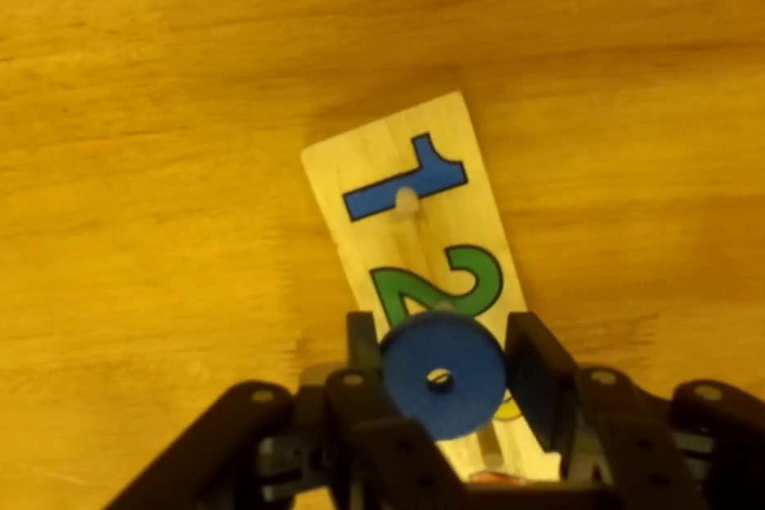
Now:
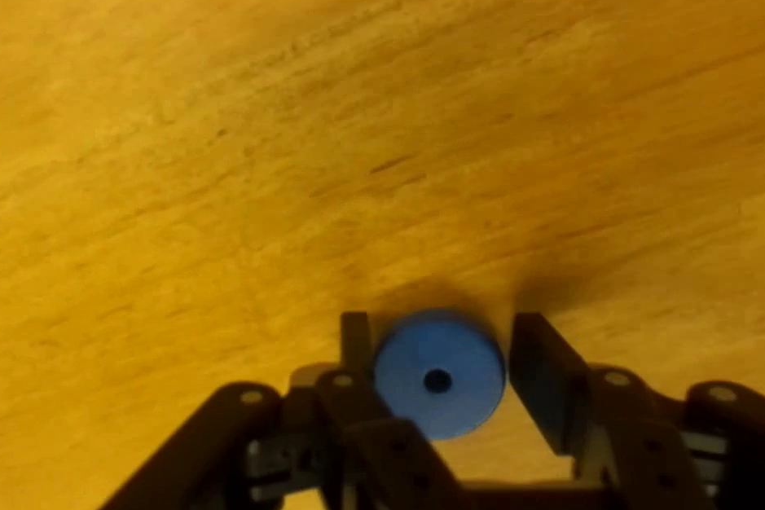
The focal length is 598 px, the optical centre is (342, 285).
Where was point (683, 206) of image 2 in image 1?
[212, 128]
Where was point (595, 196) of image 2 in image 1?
[148, 106]
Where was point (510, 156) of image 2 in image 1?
[84, 57]
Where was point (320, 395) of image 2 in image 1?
on the gripper
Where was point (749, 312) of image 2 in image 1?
[256, 221]
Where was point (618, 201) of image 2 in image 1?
[165, 114]
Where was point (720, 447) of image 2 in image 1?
on the gripper
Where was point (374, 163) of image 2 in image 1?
out of view
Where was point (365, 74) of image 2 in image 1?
out of view
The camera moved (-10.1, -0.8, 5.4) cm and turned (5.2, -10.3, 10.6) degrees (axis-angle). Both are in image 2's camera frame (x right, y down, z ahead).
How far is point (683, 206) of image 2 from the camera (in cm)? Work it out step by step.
In image 1: (212, 128)
Lens distortion: small
Corrected for the turn = (212, 128) rotated by (-5.2, 10.3, -10.6) degrees = (302, 203)
Parallax in x = 302 - 683 = -381 px
Pixels from centre = 302 - 342 = -40 px
Depth = (focal length * move right - pixels from centre * move ahead) / parallax = (598 * (-10.1) - (-40) * 5.4) / (-381) = (-6039.8 - (-216)) / (-381) = -5823.8 / (-381) = 15.3 cm
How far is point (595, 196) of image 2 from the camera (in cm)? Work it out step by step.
In image 1: (148, 106)
Lens distortion: small
Corrected for the turn = (148, 106) rotated by (-5.2, 10.3, -10.6) degrees = (241, 196)
Parallax in x = 241 - 595 = -354 px
Pixels from centre = 241 - 342 = -101 px
Depth = (focal length * move right - pixels from centre * move ahead) / parallax = (598 * (-10.1) - (-101) * 5.4) / (-354) = (-6039.8 - (-545.4)) / (-354) = -5494.4 / (-354) = 15.5 cm
